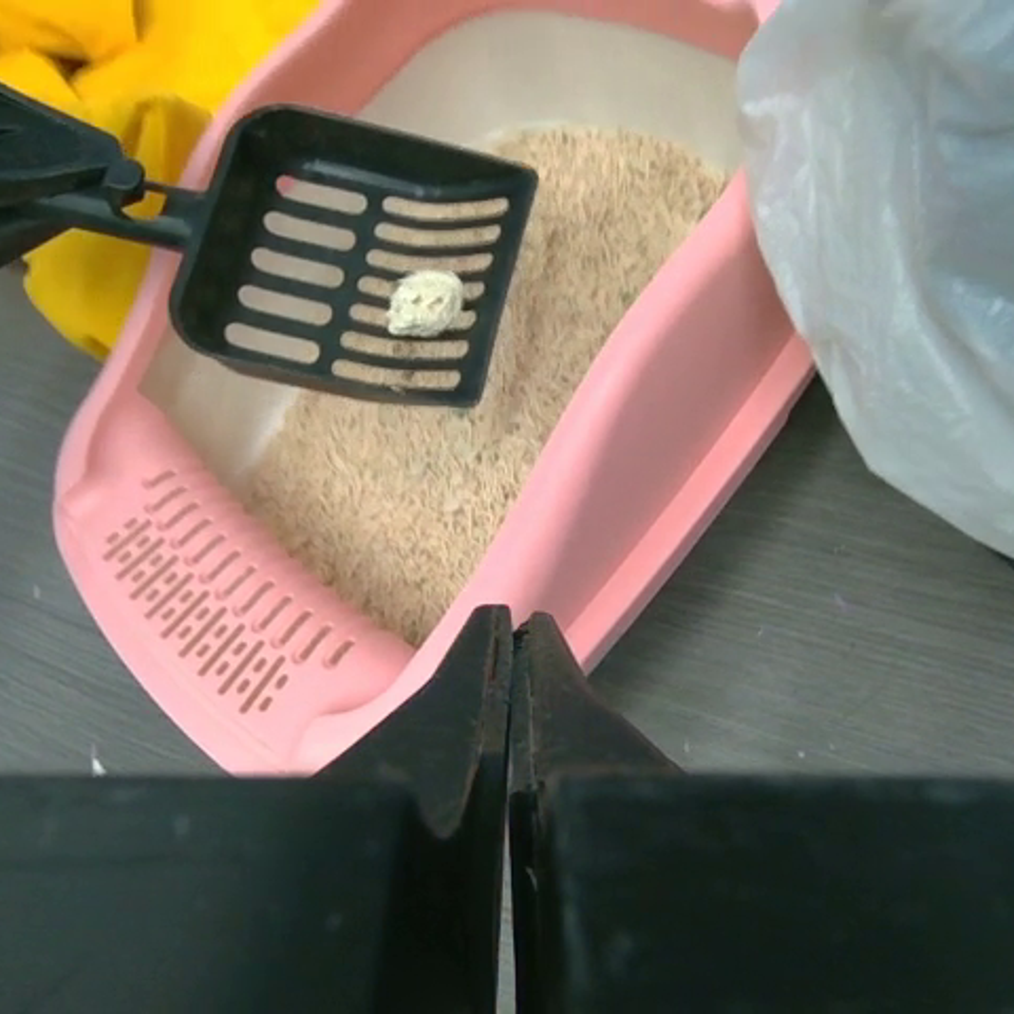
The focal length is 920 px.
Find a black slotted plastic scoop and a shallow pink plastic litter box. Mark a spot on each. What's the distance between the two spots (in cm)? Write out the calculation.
Black slotted plastic scoop: at (343, 205), depth ≈ 33.9 cm
Shallow pink plastic litter box: at (273, 674), depth ≈ 34.5 cm
Gap in the image plane ≈ 17.7 cm
Depth gap = 34.5 − 33.9 = 0.6 cm
Distance = √(gap in the image plane² + depth gap²) = √(17.7² + 0.6²) = 17.7 cm
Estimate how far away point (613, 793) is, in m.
0.035
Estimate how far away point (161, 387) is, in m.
0.434
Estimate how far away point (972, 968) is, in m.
0.030
